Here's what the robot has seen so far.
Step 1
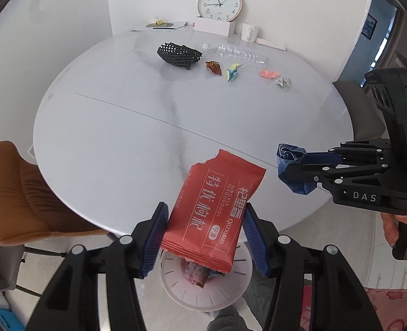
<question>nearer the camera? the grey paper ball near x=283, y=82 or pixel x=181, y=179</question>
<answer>pixel x=181, y=179</answer>
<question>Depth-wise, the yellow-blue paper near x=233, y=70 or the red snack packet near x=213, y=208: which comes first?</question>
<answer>red snack packet</answer>
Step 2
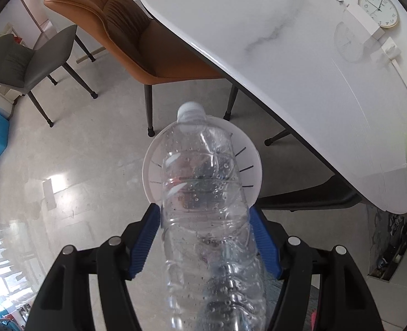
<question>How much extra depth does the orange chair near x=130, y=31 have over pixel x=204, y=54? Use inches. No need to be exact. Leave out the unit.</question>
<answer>11</answer>
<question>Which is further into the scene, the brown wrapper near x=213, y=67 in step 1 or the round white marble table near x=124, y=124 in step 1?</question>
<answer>brown wrapper</answer>
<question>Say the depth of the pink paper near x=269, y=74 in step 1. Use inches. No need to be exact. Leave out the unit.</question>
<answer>18</answer>
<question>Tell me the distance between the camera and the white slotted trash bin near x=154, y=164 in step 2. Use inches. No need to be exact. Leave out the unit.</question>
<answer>15</answer>
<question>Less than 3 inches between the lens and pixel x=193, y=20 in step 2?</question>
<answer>No.</answer>
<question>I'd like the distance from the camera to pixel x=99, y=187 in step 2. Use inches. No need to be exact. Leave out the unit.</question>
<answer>33</answer>
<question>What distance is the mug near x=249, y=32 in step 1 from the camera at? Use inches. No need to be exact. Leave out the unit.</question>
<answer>24</answer>
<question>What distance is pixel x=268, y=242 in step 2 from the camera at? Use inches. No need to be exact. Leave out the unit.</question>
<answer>3</answer>
